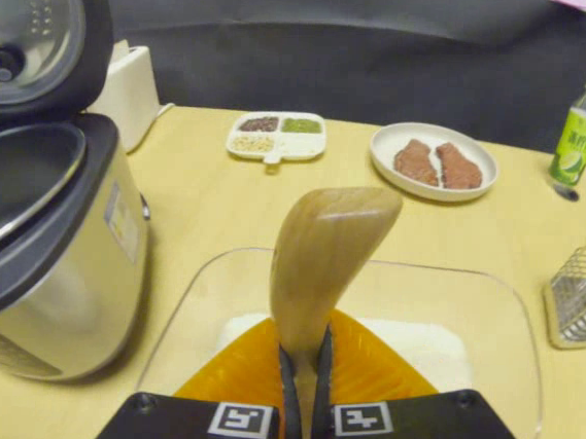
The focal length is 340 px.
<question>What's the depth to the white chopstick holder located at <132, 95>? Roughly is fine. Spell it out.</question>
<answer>eighteen inches</answer>
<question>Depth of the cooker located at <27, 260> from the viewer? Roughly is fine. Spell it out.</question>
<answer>five inches</answer>
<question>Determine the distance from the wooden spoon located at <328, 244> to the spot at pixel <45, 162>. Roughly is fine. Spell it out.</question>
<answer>twelve inches</answer>
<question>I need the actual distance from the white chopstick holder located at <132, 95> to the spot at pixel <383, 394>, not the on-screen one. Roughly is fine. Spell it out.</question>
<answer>twenty-two inches</answer>
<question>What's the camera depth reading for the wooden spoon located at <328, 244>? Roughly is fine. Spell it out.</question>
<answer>four inches</answer>
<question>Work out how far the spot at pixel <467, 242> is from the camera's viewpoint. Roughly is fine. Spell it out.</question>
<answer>fourteen inches</answer>
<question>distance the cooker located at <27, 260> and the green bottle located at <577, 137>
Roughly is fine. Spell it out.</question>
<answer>twenty-five inches</answer>
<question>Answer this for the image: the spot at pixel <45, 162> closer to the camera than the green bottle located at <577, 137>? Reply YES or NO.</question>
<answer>YES</answer>
